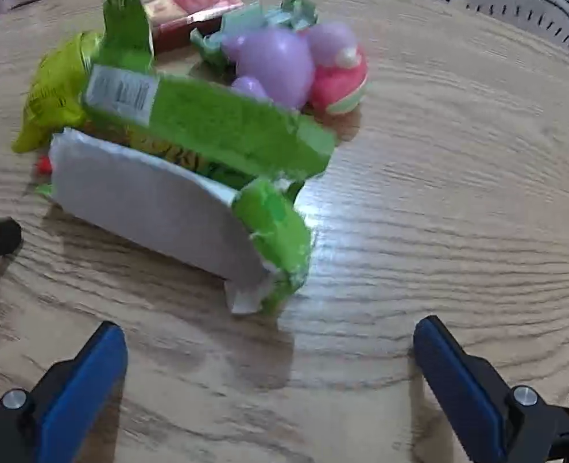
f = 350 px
Query: what depth is the torn green carton at (204, 148) at
A. 17 inches
B. 4 inches
C. 11 inches
D. 7 inches
Result: B. 4 inches
Query: Which one is farther, camera-wise: the spot at pixel (261, 142) or the spot at pixel (430, 48)?
A. the spot at pixel (261, 142)
B. the spot at pixel (430, 48)
Result: B. the spot at pixel (430, 48)
Query: From the camera, how far is the spot at pixel (461, 256)?
A. 2 inches
B. 3 inches
C. 9 inches
D. 5 inches
Result: D. 5 inches
